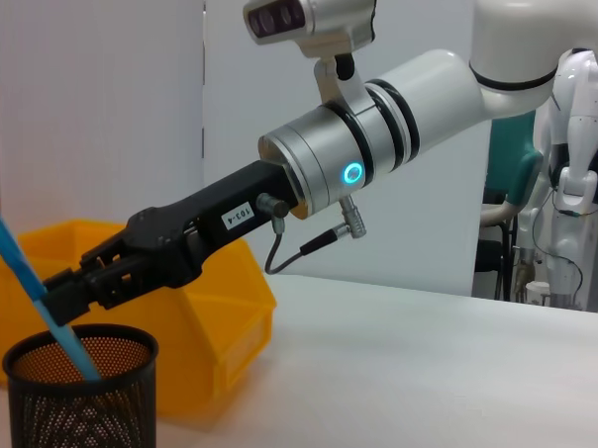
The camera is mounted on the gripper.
Say whether pixel x=572, y=216 sits closer to the lens than pixel x=153, y=150 does. Yes or no?
No.

Which is further into the scene, pixel x=328, y=376 or the pen holder at x=80, y=406?
Pixel x=328, y=376.

In the actual world, pixel x=414, y=210 is how far from the pen holder at x=80, y=406?
59.1 cm.

What's the distance from my viewpoint to pixel x=498, y=194?
164.5 cm.

What's the depth to pixel x=414, y=210?
82.6 cm.

Depth check: which is nearer the camera, pixel x=178, y=268 or pixel x=581, y=350?
Pixel x=178, y=268.

